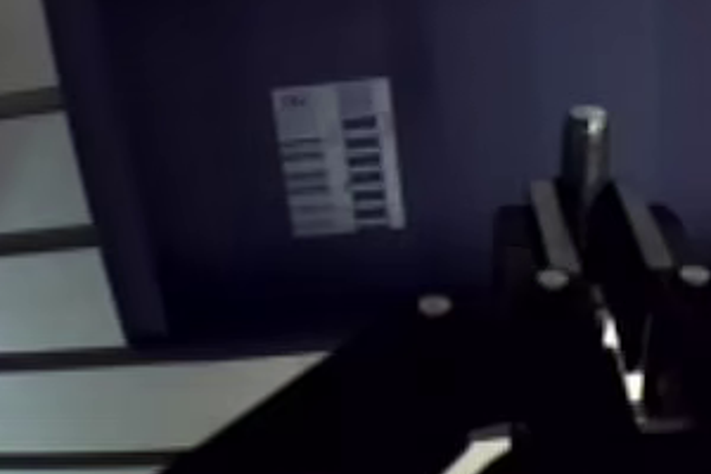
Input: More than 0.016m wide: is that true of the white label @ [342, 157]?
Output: Yes.
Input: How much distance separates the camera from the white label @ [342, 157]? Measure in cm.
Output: 28.1cm.
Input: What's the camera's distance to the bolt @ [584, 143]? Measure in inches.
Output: 6.7in.
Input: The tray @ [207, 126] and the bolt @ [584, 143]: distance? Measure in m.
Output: 0.144m.
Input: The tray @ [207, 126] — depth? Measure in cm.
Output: 27.6cm.
